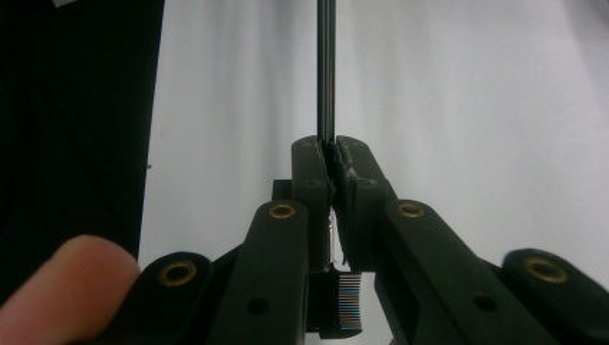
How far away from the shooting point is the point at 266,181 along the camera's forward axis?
166 mm

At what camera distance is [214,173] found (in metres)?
0.167

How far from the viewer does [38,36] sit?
0.645 ft

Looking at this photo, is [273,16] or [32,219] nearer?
[32,219]

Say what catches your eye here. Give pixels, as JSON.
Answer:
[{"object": "stick", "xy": [326, 71]}]

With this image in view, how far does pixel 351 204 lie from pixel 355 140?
41 millimetres

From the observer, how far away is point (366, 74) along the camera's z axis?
0.613ft

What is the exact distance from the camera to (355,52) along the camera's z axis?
7.54 inches

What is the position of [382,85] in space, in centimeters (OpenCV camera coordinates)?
(4.7, -5.1, 18.5)

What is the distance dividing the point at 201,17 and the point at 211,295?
0.191 m

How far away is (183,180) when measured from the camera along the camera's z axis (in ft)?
0.543

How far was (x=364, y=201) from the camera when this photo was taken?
8.1 cm

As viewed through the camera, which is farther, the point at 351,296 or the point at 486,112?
the point at 486,112

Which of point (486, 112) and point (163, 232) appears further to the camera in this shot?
point (486, 112)

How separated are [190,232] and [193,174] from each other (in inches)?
1.20

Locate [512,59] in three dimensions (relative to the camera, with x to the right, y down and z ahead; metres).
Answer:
(0.129, -0.070, 0.192)

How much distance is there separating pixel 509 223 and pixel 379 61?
11.6 centimetres

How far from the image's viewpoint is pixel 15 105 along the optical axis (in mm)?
182
